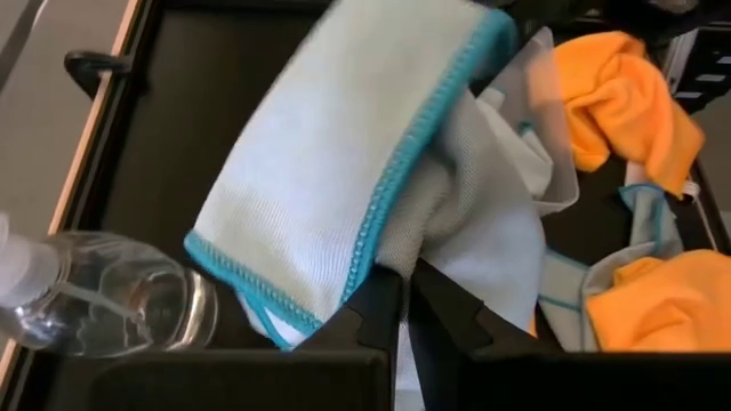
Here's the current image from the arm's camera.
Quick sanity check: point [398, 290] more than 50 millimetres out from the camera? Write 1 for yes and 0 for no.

1

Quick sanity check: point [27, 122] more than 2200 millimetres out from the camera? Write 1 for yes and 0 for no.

0

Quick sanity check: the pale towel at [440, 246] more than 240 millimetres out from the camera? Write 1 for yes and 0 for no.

0

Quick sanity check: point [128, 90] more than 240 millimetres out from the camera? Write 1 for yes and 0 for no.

1

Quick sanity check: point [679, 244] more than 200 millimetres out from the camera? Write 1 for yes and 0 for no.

1

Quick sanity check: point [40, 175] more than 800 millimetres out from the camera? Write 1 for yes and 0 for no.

1

